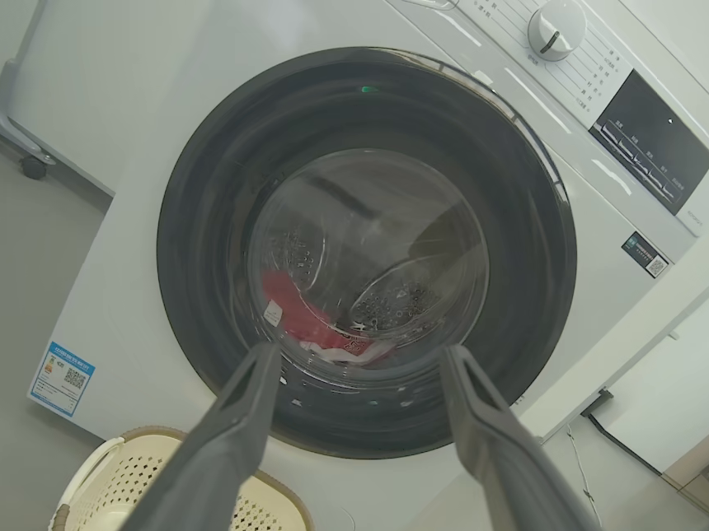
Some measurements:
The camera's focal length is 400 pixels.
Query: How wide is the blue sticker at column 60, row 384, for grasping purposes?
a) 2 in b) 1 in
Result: a
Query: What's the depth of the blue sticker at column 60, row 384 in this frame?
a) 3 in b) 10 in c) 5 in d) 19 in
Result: d
